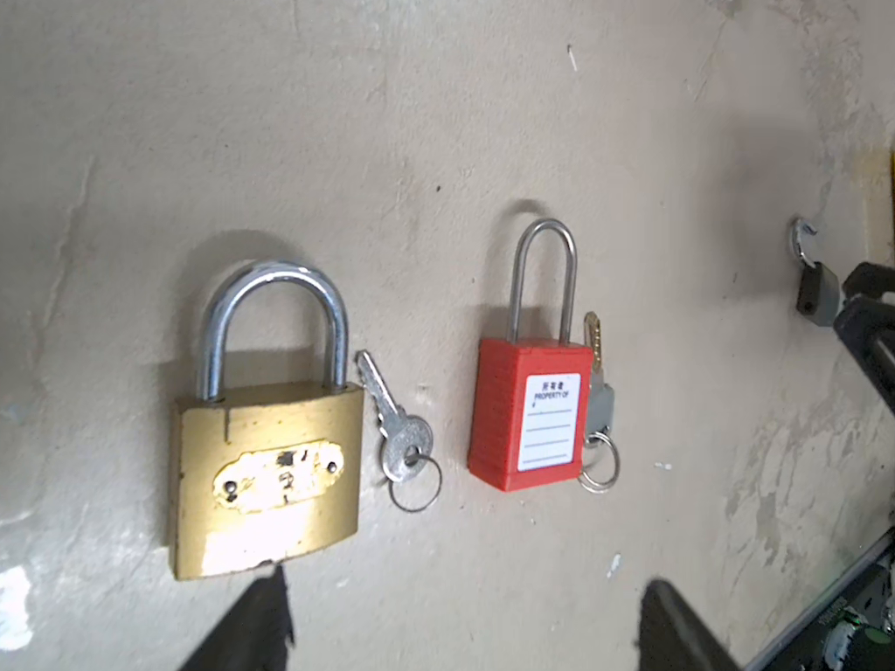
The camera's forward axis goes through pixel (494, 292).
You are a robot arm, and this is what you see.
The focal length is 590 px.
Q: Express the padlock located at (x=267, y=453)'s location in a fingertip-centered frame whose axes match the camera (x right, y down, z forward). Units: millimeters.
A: [-48, -11, 50]
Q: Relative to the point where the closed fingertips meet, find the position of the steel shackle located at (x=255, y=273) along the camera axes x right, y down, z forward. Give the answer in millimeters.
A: [-51, -52, 51]
